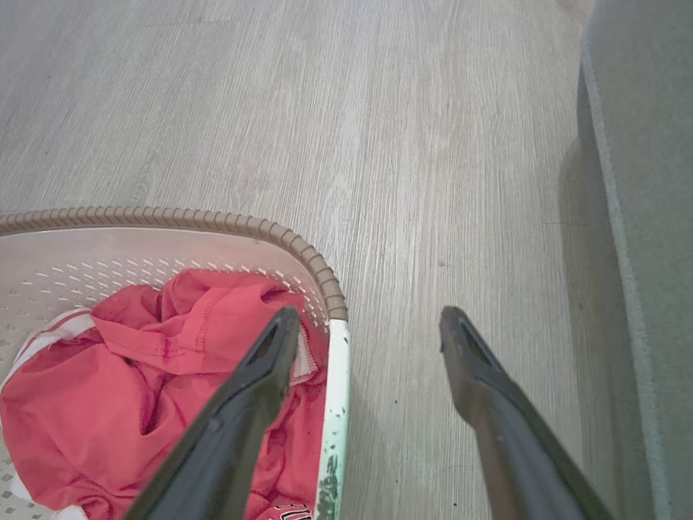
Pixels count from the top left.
Query: Could you estimate how far pixel (419, 418) is from the camera in metres? Answer in a sentence.
Result: Along the camera's viewing axis, pixel (419, 418) is 0.281 m out.
Query: What's the z-distance of pixel (96, 177) from the camera in metres? Answer in a sentence.
Result: Along the camera's viewing axis, pixel (96, 177) is 0.432 m out.
Query: Between pixel (437, 136) and pixel (403, 402), which is nearer the lens? Answer in a sentence.
Result: Of pixel (437, 136) and pixel (403, 402), the one nearer the lens is pixel (403, 402).
Query: From where the camera sits, does pixel (424, 141) lie nearer than pixel (26, 367)? (yes/no)
Result: no
Query: What's the range from the camera to pixel (580, 182) in metres? Answer in a sentence.
Result: The distance from the camera to pixel (580, 182) comes out to 0.327 m.
Query: What's the length of the vector from pixel (580, 182) to pixel (403, 402) in metres? Answer in a sentence.
Result: The distance separating pixel (580, 182) and pixel (403, 402) is roughly 0.264 m.
Query: Find the distance between pixel (424, 141) and pixel (437, 136). Answer in metres. Answer in a sentence.
Result: The distance separating pixel (424, 141) and pixel (437, 136) is roughly 0.015 m.
Query: For the log: distance between pixel (419, 418) and pixel (26, 367) in metres? Answer in a sentence.
Result: The distance separating pixel (419, 418) and pixel (26, 367) is roughly 0.284 m.
